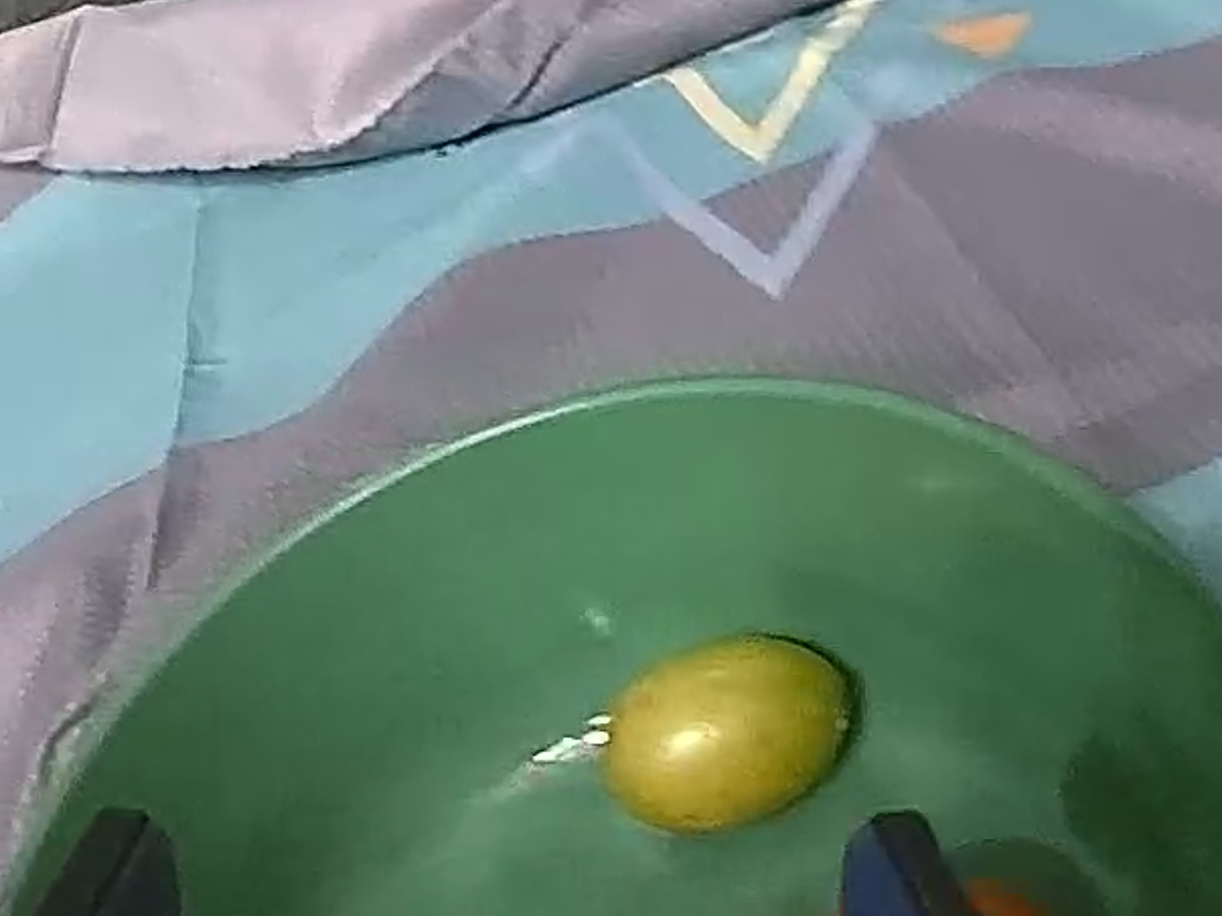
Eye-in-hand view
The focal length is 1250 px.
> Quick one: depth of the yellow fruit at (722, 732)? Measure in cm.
22.2 cm.
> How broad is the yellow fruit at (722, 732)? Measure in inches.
1.3 in.
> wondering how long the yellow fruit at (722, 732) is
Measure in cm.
4.8 cm.
